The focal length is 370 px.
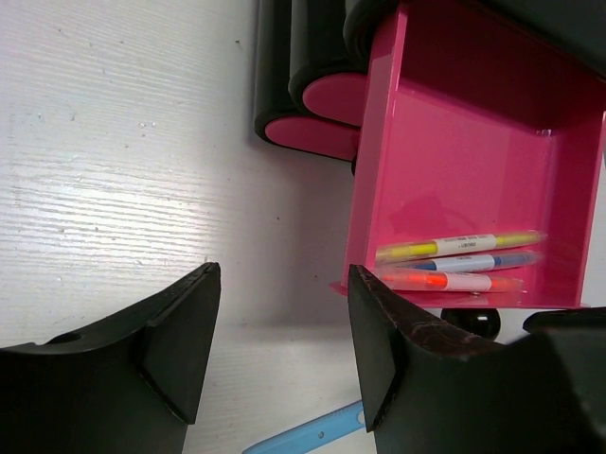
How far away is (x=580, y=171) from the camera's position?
0.24 meters

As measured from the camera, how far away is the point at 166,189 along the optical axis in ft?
0.86

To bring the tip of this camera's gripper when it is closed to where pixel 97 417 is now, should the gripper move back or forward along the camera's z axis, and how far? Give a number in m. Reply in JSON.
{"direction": "back", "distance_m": 0.086}

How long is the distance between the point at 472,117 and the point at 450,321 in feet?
0.39

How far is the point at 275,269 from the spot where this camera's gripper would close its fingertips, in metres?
0.14

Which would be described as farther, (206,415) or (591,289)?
(591,289)

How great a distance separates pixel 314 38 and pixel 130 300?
195mm

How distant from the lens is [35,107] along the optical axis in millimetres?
232

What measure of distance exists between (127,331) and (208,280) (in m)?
0.05

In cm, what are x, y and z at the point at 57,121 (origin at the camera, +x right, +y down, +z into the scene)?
(-15.3, -7.0, 23.6)

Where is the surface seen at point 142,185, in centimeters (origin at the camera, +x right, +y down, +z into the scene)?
(-10.5, -3.1, 25.4)

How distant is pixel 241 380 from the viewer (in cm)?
26.5

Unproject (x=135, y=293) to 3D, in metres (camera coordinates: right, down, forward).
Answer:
(-0.105, 0.041, 0.242)

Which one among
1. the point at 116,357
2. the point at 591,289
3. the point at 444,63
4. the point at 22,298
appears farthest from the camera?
the point at 591,289

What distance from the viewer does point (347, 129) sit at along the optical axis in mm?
263

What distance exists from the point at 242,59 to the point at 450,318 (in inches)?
9.87

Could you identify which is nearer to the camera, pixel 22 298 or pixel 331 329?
pixel 22 298

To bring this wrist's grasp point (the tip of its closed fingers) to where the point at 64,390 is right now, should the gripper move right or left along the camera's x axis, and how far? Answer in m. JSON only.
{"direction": "left", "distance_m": 0.028}

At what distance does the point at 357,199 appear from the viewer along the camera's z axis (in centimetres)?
17.2

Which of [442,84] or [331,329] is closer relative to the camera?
[442,84]

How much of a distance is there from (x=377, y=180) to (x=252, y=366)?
0.18 metres

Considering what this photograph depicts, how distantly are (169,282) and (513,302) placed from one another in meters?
0.22

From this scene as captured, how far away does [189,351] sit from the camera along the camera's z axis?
0.11 meters

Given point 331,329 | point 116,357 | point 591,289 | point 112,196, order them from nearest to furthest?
point 116,357 < point 112,196 < point 331,329 < point 591,289

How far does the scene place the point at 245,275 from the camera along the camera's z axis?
0.28 metres

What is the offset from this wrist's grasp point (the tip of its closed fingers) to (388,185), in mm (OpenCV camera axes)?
(54, -40, 45)

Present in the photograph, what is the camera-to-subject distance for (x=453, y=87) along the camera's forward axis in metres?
0.21
